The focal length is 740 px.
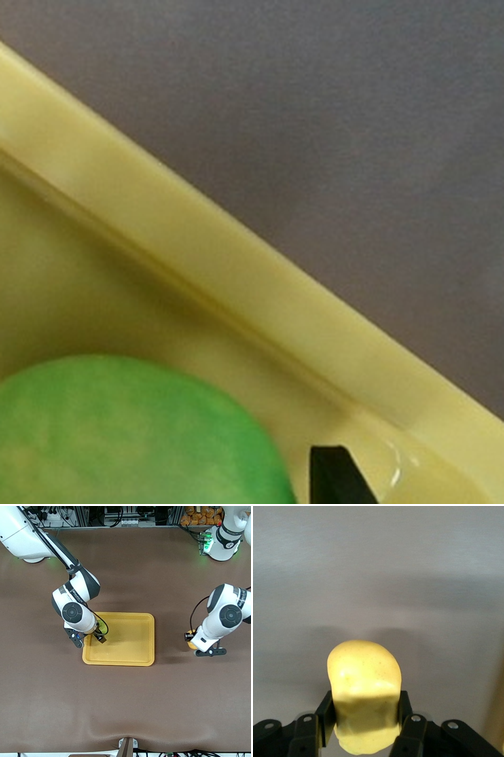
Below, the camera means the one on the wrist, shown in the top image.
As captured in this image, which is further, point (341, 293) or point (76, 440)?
point (341, 293)

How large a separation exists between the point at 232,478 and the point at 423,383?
0.146 feet

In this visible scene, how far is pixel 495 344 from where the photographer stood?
19.2 centimetres

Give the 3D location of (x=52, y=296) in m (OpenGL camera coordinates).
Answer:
(-0.043, -0.010, -0.153)

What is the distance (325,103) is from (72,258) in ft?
0.21

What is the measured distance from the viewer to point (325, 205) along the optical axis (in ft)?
0.55

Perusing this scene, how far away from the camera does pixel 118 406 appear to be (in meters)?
0.13

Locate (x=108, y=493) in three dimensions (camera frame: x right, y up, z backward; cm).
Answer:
(-2.3, -3.8, -11.7)

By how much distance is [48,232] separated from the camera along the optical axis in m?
0.15

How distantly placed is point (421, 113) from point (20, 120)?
9.1 centimetres

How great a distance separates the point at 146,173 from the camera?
4.76 inches

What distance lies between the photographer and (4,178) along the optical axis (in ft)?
0.47

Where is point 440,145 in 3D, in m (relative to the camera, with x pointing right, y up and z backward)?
(0.041, 0.024, -0.169)

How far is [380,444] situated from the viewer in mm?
184

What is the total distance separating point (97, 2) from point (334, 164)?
0.203 ft

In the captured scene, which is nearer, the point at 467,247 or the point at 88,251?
the point at 88,251

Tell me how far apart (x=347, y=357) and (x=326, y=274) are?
1.33 inches

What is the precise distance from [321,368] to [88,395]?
0.04 meters

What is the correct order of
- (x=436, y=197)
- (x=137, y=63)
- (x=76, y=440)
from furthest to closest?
(x=436, y=197) > (x=137, y=63) > (x=76, y=440)

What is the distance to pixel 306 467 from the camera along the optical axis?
0.18 m

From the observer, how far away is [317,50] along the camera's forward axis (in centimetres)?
15.5

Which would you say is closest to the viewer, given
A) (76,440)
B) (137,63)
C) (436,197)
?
(76,440)

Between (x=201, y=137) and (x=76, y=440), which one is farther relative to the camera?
(x=201, y=137)
